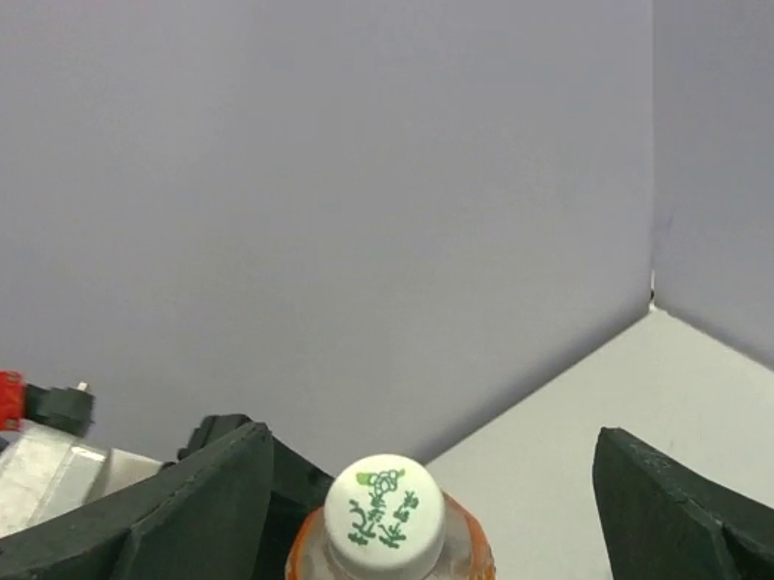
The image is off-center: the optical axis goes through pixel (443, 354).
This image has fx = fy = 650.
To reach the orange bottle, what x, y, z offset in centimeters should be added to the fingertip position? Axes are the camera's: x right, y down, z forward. -1.0, 3.1, 0.4
